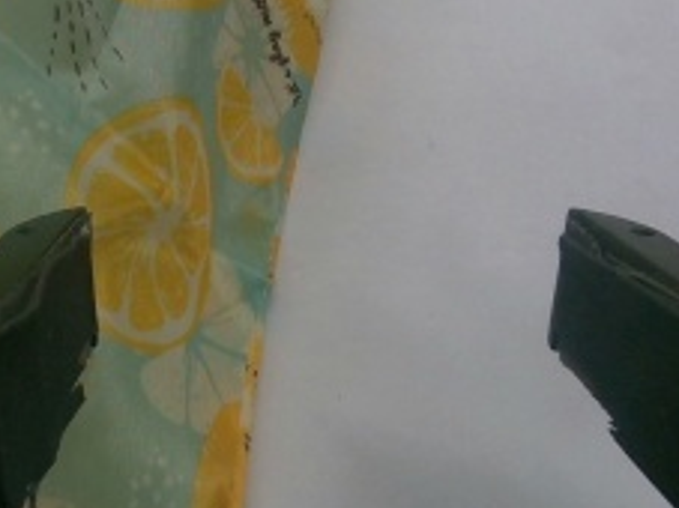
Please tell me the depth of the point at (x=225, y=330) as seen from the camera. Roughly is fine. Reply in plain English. It's roughly 14 centimeters from the lens.
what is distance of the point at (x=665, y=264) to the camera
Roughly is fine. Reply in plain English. It's 8 centimeters away.
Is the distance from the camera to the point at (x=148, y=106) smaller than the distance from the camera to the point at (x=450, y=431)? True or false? true
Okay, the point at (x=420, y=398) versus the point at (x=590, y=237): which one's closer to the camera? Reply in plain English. The point at (x=590, y=237) is in front.
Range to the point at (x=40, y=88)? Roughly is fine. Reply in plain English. Somewhere near 11 centimeters.
